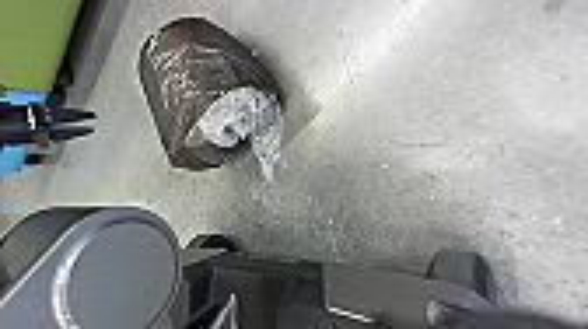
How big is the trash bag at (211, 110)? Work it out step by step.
Actual size ≈ 31.5 cm
Edges: (211, 26), (211, 166)
Size in the image = 166 − 26 = 140 px
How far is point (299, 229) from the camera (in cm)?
71.9
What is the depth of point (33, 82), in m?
1.220
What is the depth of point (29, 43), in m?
1.115
